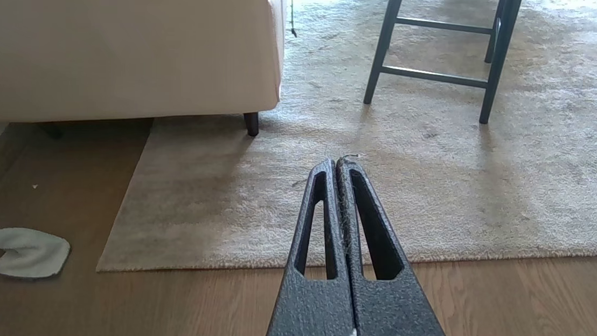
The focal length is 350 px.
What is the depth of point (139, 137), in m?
1.11
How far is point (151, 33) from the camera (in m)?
0.77
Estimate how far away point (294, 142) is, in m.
1.07
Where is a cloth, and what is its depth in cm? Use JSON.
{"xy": [23, 251], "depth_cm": 82.2}
